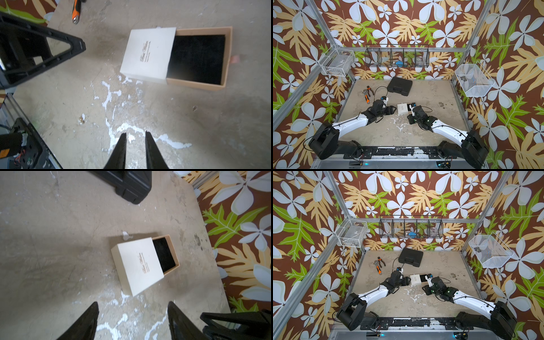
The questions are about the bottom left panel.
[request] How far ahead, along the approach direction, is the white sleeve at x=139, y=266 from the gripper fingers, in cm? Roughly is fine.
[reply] 9 centimeters
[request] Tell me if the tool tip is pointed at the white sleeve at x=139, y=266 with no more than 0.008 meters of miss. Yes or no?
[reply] no
